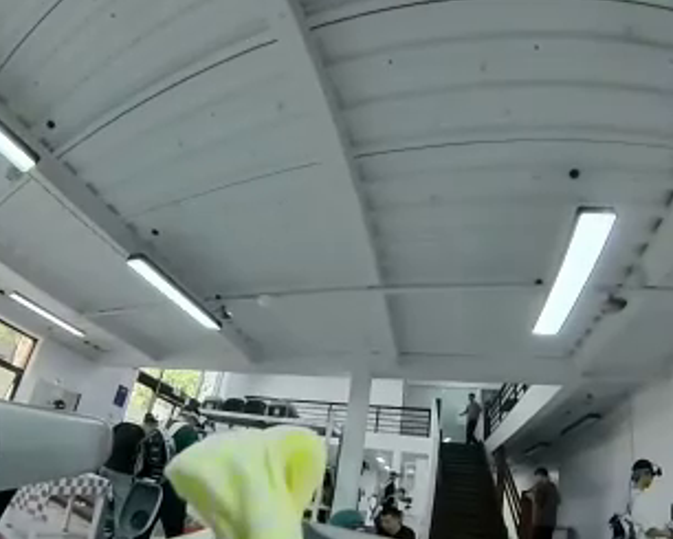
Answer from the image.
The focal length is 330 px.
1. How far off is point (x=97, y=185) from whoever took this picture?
Looks like 2.21 meters.
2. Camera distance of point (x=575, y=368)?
Estimated at 3.26 meters.
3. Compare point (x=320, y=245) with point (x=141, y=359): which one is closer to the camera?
Point (x=320, y=245) is in front.
